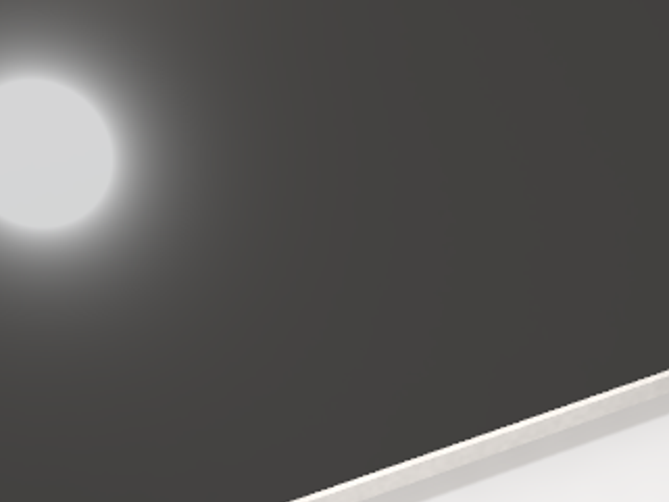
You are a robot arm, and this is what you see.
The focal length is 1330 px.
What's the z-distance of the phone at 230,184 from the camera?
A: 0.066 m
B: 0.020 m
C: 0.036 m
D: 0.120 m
D: 0.120 m
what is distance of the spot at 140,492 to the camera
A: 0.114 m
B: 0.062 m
A: 0.114 m
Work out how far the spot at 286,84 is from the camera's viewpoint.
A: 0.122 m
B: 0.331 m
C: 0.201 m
A: 0.122 m
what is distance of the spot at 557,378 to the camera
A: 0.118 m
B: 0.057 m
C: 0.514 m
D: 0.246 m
A: 0.118 m
